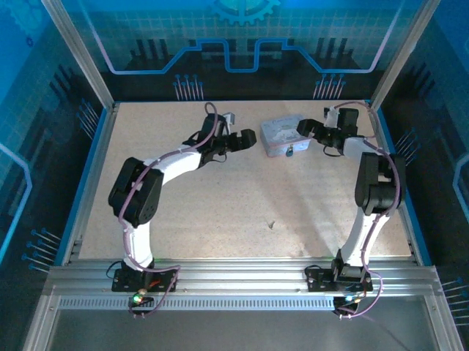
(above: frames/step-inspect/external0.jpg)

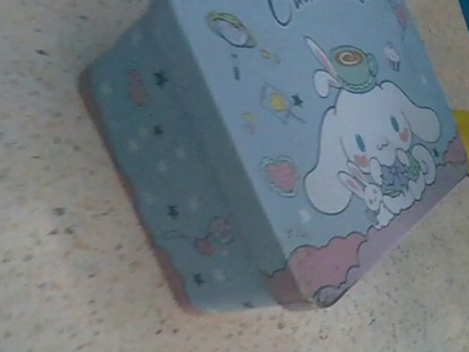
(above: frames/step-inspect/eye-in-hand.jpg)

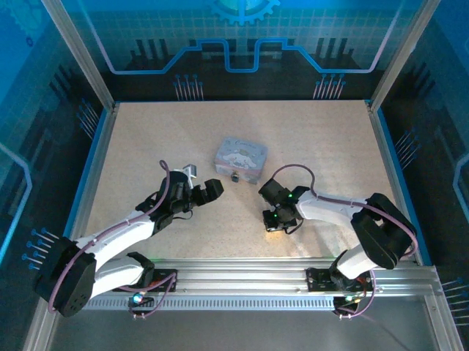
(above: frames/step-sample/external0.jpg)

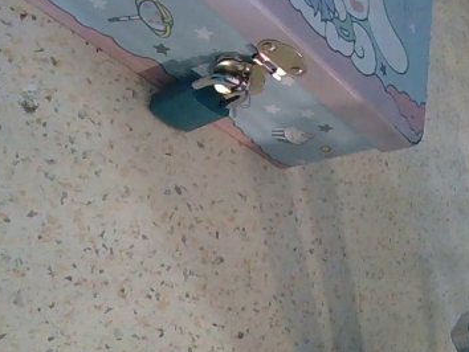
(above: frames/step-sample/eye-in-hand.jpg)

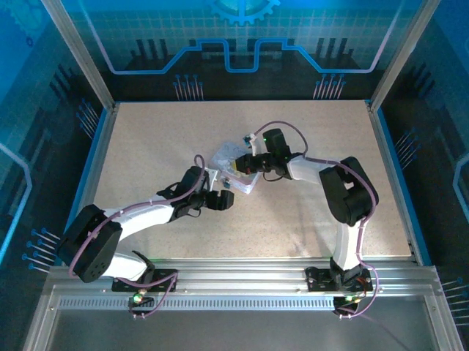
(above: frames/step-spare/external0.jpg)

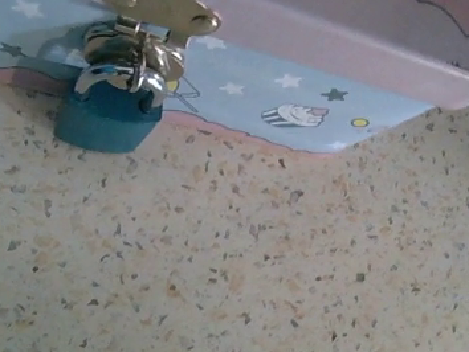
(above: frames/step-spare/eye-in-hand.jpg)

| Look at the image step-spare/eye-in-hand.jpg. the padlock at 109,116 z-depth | 5 inches. |
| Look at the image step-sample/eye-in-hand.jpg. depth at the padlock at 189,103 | 8 inches. |
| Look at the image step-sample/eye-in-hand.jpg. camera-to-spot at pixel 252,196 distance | 10 inches. |
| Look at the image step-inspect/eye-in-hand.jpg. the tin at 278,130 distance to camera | 7 inches. |
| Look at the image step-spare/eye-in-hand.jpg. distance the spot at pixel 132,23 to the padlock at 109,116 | 1 inch. |
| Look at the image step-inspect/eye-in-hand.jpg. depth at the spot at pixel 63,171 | 8 inches. |
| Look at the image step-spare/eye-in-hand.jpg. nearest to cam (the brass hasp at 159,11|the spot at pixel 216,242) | The brass hasp at 159,11. |
